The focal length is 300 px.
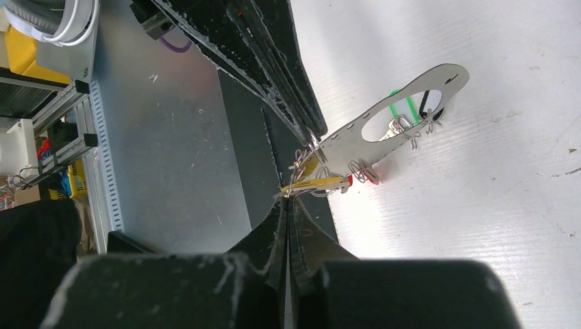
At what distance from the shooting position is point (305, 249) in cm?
8.1

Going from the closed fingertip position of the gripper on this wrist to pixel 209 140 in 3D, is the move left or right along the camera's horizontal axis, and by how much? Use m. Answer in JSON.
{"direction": "left", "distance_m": 0.128}

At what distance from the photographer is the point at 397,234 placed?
12.73 inches

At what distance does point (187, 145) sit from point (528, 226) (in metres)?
0.46

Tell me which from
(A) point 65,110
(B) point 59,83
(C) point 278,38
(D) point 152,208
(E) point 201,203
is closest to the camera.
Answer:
(C) point 278,38

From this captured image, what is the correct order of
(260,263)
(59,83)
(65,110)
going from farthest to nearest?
(59,83), (65,110), (260,263)

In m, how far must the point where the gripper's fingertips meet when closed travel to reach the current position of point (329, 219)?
0.23

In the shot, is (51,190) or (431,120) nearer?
(431,120)

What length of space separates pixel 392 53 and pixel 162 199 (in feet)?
1.45

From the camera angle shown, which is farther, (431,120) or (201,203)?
(201,203)

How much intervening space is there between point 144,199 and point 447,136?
51.9 cm

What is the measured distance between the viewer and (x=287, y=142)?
0.39 m

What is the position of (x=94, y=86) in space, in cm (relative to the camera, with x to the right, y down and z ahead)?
(-43.3, -17.8, 64.5)

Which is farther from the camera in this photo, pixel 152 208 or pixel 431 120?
pixel 152 208

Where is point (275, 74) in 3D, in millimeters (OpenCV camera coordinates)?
(-6, -36, 116)

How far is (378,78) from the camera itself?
33.1 centimetres

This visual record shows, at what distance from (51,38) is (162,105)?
0.31 meters

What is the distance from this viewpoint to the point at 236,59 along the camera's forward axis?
0.11 metres

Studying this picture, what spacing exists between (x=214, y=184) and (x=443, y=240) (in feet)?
1.07

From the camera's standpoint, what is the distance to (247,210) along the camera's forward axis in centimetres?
43.2

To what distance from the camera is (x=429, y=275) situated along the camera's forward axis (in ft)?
0.10

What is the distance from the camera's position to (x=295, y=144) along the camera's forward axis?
1.272 feet

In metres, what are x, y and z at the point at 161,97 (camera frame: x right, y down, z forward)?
(-0.232, -0.124, 0.528)

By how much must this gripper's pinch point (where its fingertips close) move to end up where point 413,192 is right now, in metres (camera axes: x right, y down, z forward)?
(0.132, 0.009, 0.165)

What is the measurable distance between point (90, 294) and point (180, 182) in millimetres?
505

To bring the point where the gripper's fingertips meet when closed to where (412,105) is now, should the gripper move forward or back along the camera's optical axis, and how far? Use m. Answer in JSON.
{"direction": "forward", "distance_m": 0.160}

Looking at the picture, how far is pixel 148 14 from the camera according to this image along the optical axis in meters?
0.14
